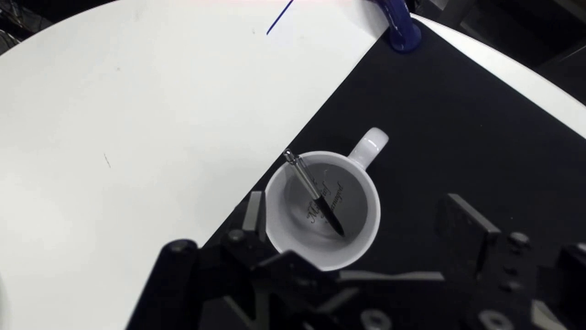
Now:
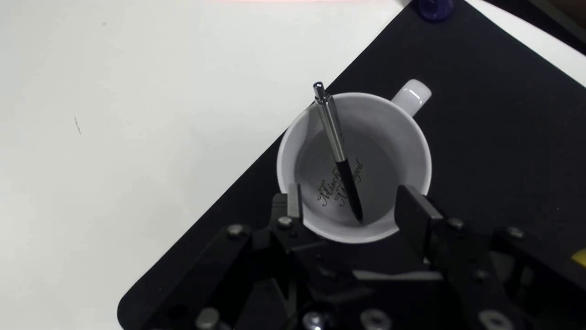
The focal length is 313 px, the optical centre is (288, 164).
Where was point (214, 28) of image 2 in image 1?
[211, 68]
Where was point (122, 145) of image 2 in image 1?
[144, 176]
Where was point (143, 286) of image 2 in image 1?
hidden
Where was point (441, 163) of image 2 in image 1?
[411, 182]
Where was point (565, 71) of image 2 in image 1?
[523, 93]
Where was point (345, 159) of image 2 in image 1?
[319, 196]
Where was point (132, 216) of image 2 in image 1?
[158, 235]
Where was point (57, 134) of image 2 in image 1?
[91, 169]
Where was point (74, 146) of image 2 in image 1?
[106, 179]
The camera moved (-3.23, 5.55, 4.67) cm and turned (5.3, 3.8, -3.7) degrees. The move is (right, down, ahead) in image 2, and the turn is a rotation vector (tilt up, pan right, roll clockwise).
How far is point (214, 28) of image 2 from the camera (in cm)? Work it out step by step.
Same point in image 1: (211, 68)
Lens distortion: small
Corrected for the turn = (211, 68) rotated by (-5.3, -3.8, 3.7) degrees = (196, 92)
Shift in y = 92 − 28 = 64 px
Pixels from centre = 92 − 164 = -72 px
Depth = (focal length × move down − pixels from centre × move ahead) / shift = (313 × 5.55 − (-72) × 4.67) / 64 = (1737.15 − (-336.24)) / 64 = 2073.39 / 64 = 32.4 cm
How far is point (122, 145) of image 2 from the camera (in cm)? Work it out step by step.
Same point in image 1: (144, 176)
Lens distortion: small
Corrected for the turn = (144, 176) rotated by (-5.3, -3.8, 3.7) degrees = (115, 196)
Shift in y = 196 − 145 = 51 px
Pixels from centre = 196 − 164 = 32 px
Depth = (focal length × move down − pixels from centre × move ahead) / shift = (313 × 5.55 − 32 × 4.67) / 51 = (1737.15 − 149.44) / 51 = 1587.71 / 51 = 31.1 cm
